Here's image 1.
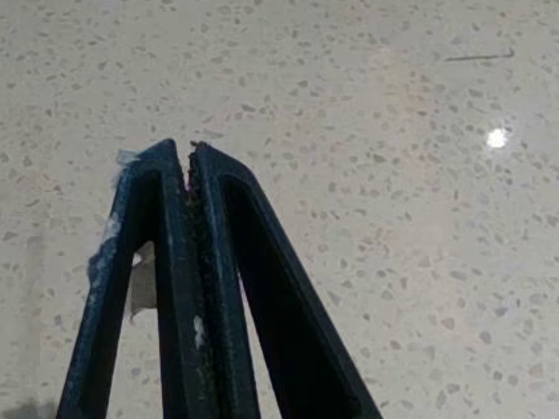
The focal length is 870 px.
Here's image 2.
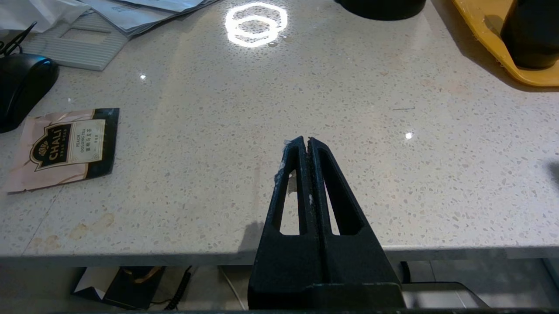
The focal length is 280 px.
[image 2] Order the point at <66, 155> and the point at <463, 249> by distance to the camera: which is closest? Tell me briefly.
The point at <463, 249>, by the look of it.

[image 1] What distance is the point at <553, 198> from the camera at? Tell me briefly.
Roughly 303 millimetres from the viewpoint.

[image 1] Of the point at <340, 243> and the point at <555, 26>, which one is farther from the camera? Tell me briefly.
The more distant is the point at <555, 26>.

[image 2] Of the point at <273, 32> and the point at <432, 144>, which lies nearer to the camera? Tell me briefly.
That would be the point at <432, 144>.

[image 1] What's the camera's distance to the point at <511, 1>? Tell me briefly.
Close to 357 millimetres.

